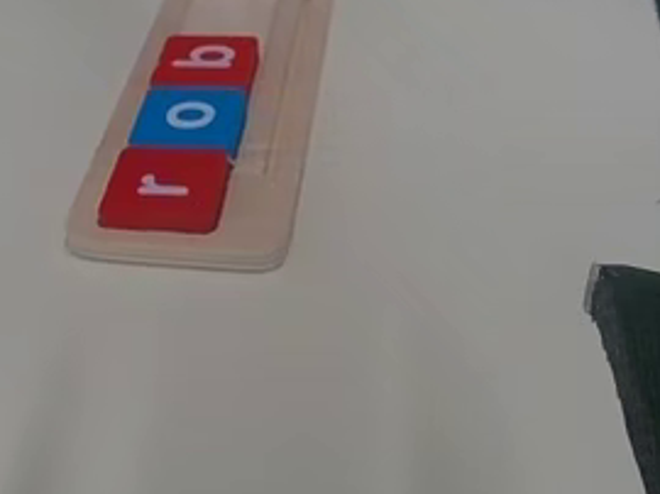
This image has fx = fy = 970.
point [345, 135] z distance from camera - 0.297 m.
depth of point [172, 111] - 0.293 m.
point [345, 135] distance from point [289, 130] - 0.018 m.
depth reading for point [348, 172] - 0.282 m.
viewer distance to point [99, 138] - 0.298 m.
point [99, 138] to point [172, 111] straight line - 0.026 m.
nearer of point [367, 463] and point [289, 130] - Point [367, 463].
